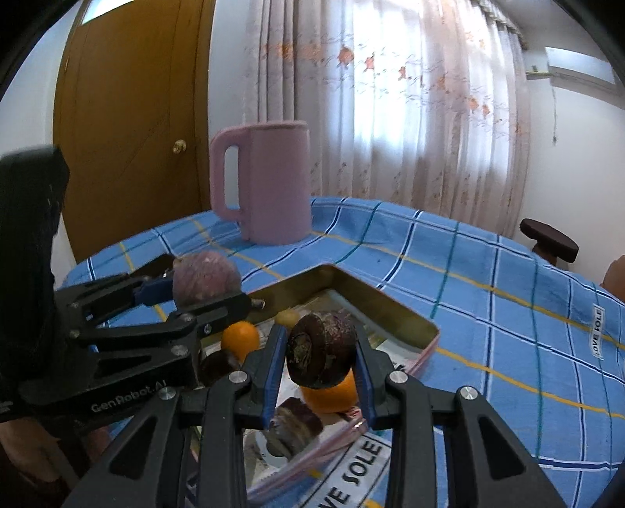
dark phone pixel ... not in this picture
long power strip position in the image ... no long power strip in view
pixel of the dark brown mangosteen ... <320, 344>
